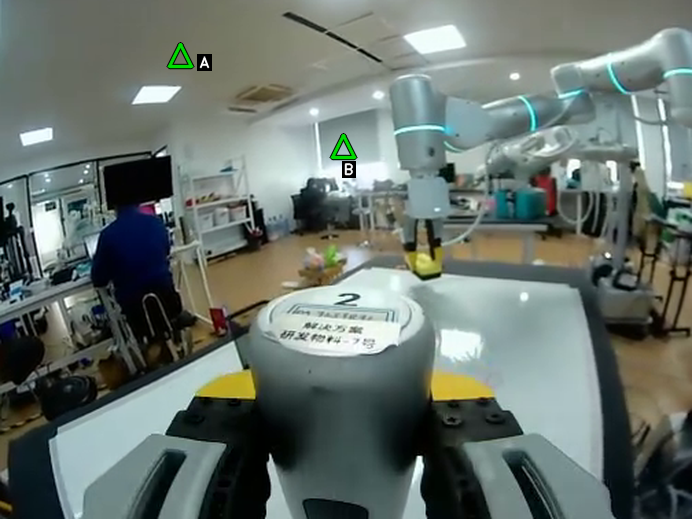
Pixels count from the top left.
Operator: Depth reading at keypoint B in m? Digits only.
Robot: 5.62
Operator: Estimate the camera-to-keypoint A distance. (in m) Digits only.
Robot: 2.08
